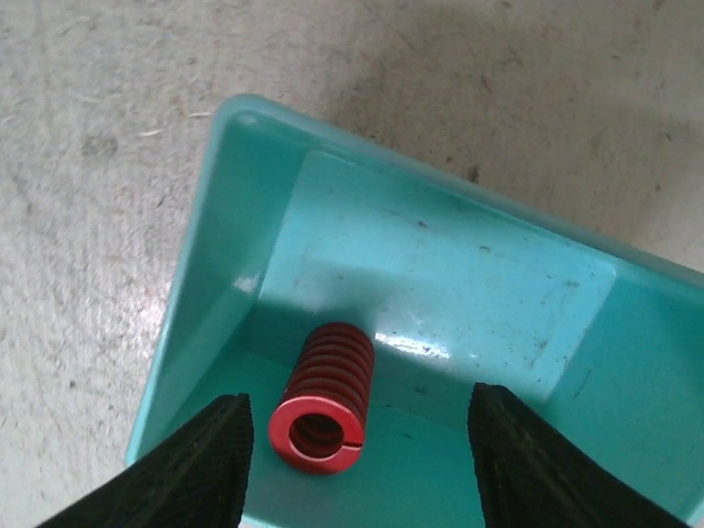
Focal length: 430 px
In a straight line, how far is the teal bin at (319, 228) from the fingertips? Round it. 3 in
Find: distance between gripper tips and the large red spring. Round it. 2 in
